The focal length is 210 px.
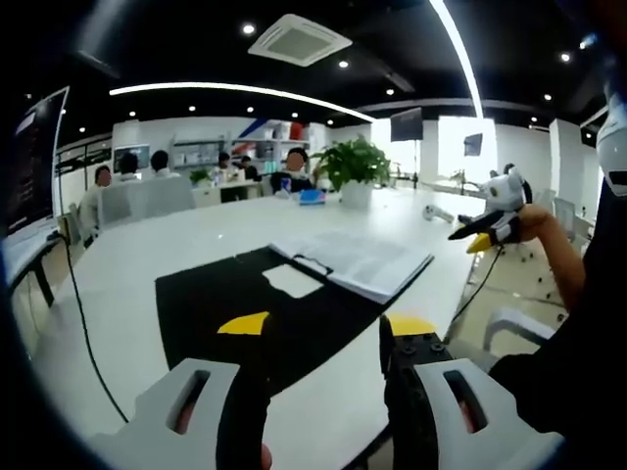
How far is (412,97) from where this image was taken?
164.10 inches

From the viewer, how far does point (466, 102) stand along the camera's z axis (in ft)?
10.97

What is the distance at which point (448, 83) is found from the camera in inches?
118.43

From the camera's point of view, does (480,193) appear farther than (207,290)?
Yes

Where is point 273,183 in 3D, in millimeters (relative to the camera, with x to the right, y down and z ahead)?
(-448, -426, 1836)

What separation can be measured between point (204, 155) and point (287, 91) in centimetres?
253.3

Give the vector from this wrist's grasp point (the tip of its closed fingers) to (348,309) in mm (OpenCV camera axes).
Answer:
(37, 57, 139)

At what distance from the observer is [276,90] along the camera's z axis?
3515mm

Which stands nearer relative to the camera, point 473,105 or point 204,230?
point 204,230

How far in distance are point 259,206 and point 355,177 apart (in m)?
0.51

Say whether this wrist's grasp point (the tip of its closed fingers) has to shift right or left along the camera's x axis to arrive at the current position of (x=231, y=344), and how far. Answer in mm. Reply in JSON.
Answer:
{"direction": "left", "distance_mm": 35}

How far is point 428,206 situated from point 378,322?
63.9cm

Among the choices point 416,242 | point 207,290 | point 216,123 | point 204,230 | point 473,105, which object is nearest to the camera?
point 207,290

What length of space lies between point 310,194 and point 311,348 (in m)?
0.87

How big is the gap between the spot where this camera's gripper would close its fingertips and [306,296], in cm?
18.0

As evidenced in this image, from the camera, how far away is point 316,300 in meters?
0.29

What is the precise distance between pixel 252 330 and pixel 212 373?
37 mm

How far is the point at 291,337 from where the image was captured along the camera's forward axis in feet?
0.70

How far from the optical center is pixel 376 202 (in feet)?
3.65

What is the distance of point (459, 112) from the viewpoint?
3799mm

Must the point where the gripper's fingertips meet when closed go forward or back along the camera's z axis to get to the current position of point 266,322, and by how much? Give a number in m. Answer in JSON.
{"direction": "back", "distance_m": 0.026}

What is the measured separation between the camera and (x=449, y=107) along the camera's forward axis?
3.94 metres

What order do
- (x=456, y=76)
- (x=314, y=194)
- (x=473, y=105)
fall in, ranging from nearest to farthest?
(x=314, y=194) → (x=456, y=76) → (x=473, y=105)

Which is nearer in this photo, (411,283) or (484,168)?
(411,283)

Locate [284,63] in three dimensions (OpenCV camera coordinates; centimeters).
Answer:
(-68.9, -301.7, 280.9)

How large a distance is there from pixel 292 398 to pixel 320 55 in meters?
3.09

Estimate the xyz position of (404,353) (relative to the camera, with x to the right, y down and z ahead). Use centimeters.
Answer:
(3.3, 5.0, 6.8)
